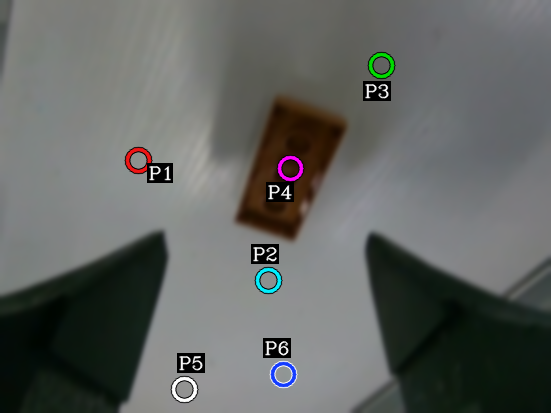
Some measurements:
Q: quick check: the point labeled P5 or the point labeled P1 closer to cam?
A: point labeled P1
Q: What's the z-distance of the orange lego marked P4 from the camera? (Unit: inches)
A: 6.5
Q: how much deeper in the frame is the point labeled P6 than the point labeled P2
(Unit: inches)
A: 1.8
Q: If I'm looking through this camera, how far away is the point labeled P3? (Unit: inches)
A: 5.7
